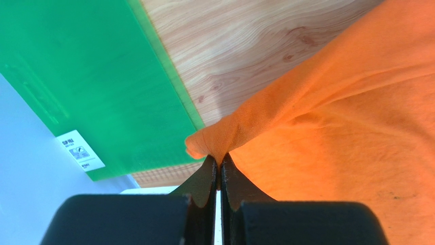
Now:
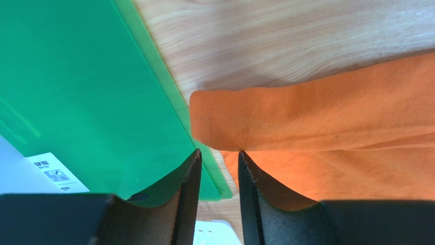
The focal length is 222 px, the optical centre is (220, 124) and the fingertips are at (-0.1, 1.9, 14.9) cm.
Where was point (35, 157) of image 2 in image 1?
[64, 136]
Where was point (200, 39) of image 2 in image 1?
[183, 21]
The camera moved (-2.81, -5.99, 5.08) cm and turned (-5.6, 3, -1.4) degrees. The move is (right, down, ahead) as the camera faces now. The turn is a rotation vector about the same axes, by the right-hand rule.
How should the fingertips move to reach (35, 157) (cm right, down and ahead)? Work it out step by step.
Same point in image 1: (64, 136)
Lens distortion: small
Corrected for the turn = (64, 136) rotated by (5.6, -3, 1.4) degrees = (46, 110)
Disparity in y = 110 − 157 = -47 px
Pixels from centre = 110 − 124 = -14 px
Depth = (focal length × move down − pixels from centre × move ahead) / disparity = (222 × (-5.99) − (-14) × 5.08) / (-47) = (-1329.78 − (-71.12)) / (-47) = -1258.66 / (-47) = 26.8 cm
Right of the camera ≈ -22.7 cm
Down from the camera ≈ 4.0 cm
From the fingertips = (right, down, depth) − fingertips = (-22.7, 4.0, 26.8) − (-0.1, 1.9, 14.9) = (-22.6, 2.1, 11.9) cm
Would closing now pinch that exact spot? no
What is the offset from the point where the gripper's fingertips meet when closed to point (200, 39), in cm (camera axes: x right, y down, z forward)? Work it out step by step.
Same point in image 1: (183, 21)
Lens distortion: small
Corrected for the turn = (183, 21) rotated by (5.6, -3, 1.4) degrees = (172, -9)
Disparity in y = -9 − 39 = -48 px
Pixels from centre = -9 − 124 = -133 px
Depth = (focal length × move down − pixels from centre × move ahead) / disparity = (222 × (-5.99) − (-133) × 5.08) / (-48) = (-1329.78 − (-675.64)) / (-48) = -654.14 / (-48) = 13.6 cm
Right of the camera = (x − centre x) × depth / focal length = (200 − 220) × 13.6 / 222 = -1.2 cm
Down from the camera = (y − centre y) × depth / focal length = (39 − 124) × 13.6 / 222 = -5.2 cm
From the fingertips = (right, down, depth) − fingertips = (-1.2, -5.2, 13.6) − (-0.1, 1.9, 14.9) = (-1.1, -7.1, -1.3) cm
Would closing now pinch that exact spot? no
